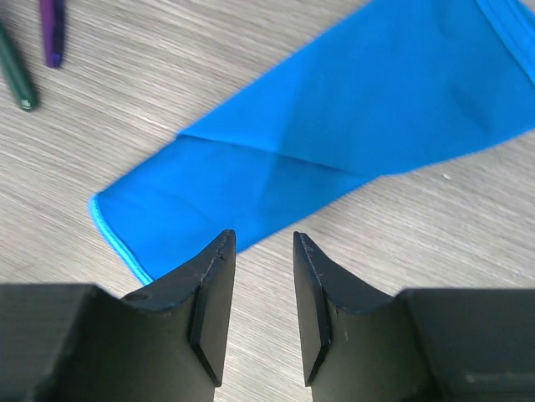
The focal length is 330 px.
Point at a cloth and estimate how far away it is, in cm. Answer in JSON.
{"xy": [415, 84], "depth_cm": 15.4}
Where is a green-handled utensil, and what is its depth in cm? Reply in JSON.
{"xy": [21, 85], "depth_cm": 22.1}
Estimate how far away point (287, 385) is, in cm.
24.3
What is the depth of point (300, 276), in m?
0.114
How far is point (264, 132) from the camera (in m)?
0.179
